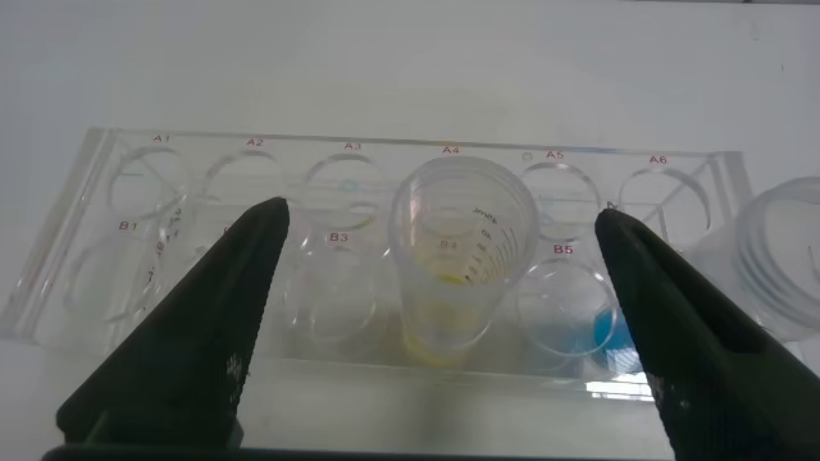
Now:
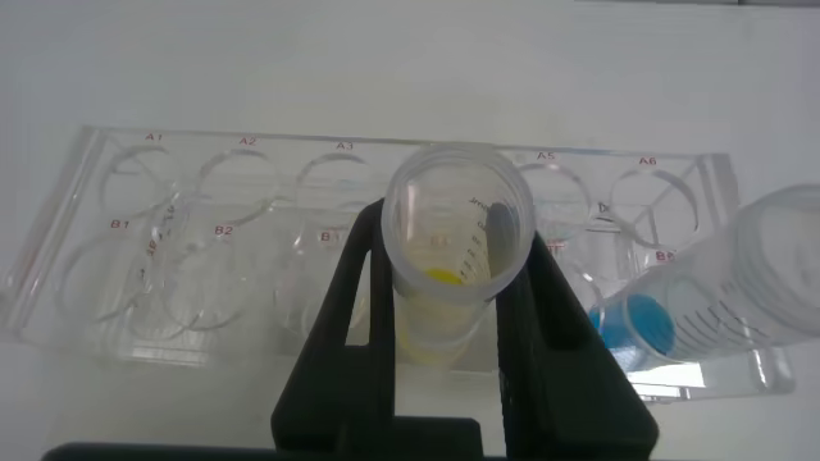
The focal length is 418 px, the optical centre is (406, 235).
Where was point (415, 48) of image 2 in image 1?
[422, 48]
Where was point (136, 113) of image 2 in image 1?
[144, 115]
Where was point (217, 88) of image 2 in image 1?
[224, 90]
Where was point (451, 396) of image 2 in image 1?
[461, 397]
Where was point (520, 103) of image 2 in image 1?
[528, 102]
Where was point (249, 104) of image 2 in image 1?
[255, 105]
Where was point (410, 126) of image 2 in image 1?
[417, 126]
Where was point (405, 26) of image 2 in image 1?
[411, 26]
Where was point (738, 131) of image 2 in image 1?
[749, 128]
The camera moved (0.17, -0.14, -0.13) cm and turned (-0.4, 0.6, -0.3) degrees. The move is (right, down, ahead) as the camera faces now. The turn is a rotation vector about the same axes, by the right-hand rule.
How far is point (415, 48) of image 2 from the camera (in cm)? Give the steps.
Match in image 1: (422, 48)
Lens distortion: small
Without the rotation = (422, 48) rotated by (0.4, -0.6, 0.3) degrees = (419, 45)
Shift in x = 419 − 415 = 4 px, too small to triangulate
Depth ≈ 26.9 cm
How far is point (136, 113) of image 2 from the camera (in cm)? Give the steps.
Match in image 1: (144, 115)
Lens distortion: small
Without the rotation = (144, 115) rotated by (0.4, -0.6, 0.3) degrees = (138, 110)
Shift in y = 110 − 113 = -3 px, too small to triangulate
Depth ≈ 24.9 cm
